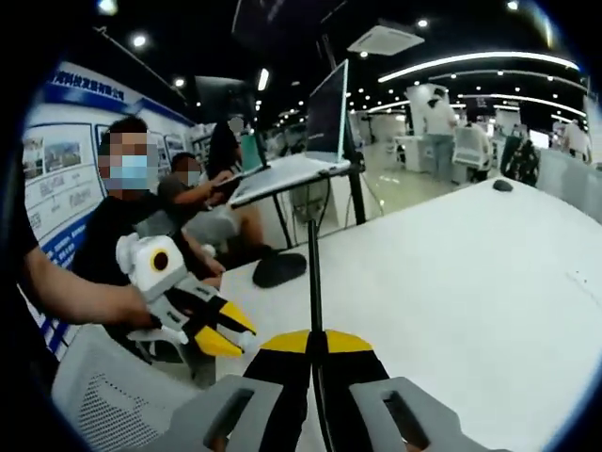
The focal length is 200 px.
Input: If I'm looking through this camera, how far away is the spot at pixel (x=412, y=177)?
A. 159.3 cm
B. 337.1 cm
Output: B
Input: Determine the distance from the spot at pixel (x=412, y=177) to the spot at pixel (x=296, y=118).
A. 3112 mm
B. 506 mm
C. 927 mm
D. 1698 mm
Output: A
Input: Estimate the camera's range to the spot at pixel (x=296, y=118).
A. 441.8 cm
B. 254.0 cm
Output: A
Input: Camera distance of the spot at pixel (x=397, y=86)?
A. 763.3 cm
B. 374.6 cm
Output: B
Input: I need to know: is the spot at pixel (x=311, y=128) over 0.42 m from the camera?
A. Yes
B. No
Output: A
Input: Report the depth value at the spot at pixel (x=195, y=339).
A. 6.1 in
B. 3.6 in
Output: A
